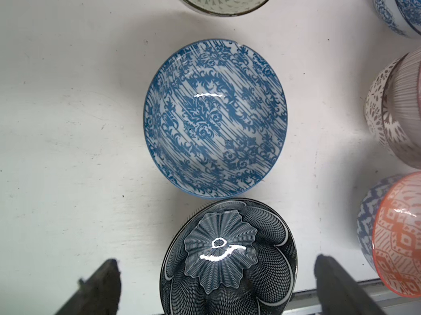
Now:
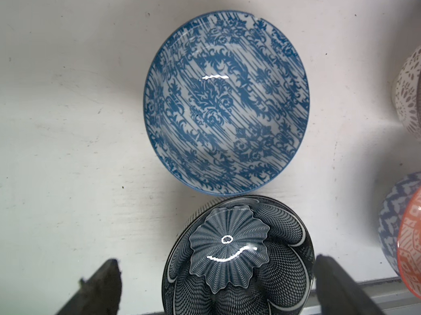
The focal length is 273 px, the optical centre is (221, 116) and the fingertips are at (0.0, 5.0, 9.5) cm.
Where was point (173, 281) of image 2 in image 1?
[169, 279]
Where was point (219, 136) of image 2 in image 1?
[210, 148]
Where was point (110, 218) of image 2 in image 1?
[111, 224]
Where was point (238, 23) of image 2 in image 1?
[223, 49]
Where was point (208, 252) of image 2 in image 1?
[201, 254]
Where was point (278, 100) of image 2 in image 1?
[261, 114]
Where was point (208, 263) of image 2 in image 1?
[201, 265]
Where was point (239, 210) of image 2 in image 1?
[229, 215]
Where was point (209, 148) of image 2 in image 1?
[201, 158]
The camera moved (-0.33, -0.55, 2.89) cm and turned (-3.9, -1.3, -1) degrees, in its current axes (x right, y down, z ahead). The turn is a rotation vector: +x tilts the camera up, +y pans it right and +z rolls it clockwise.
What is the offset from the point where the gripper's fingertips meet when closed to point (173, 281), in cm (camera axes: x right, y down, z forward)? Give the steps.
Same point in image 1: (169, 279)
Lens distortion: small
Corrected for the turn = (169, 279) rotated by (3.9, 1.3, 1) degrees = (175, 253)
Disparity in y = 253 − 281 = -28 px
Pixels from centre = 253 − 116 = 137 px
Depth = (focal length × move down − pixels from centre × move ahead) / disparity = (273 × (-0.55) − 137 × 2.89) / (-28) = (-150.15 − 395.93) / (-28) = -546.08 / (-28) = 19.5 cm
Right of the camera ≈ -3.5 cm
Down from the camera ≈ 11.1 cm
From the fingertips = (right, down, depth) − fingertips = (-3.5, 11.1, 19.5) − (0.0, 5.0, 9.5) = (-3.5, 6.1, 10.0) cm
Would closing now pinch that exact spot? no
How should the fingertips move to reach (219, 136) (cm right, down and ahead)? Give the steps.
Same point in image 1: (210, 148)
Lens distortion: small
Corrected for the turn = (210, 148) rotated by (3.9, 1.3, 1) degrees = (216, 129)
Disparity in y = 129 − 136 = -7 px, too small to triangulate
Depth by eye ≈ 23.1 cm
Right of the camera = (x − centre x) × depth / focal length = (219 − 221) × 23.1 / 273 = -0.2 cm
Down from the camera = (y − centre y) × depth / focal length = (136 − 116) × 23.1 / 273 = 1.7 cm
From the fingertips = (right, down, depth) − fingertips = (-0.2, 1.7, 23.1) − (0.0, 5.0, 9.5) = (-0.2, -3.3, 13.6) cm
Would closing now pinch that exact spot? no
